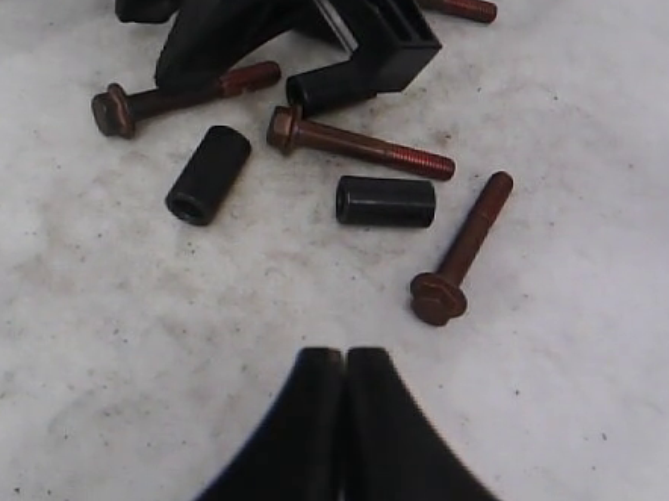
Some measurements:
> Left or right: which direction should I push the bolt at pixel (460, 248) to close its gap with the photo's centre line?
Left.
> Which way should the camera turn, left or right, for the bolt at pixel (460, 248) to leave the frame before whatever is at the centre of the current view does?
Left.
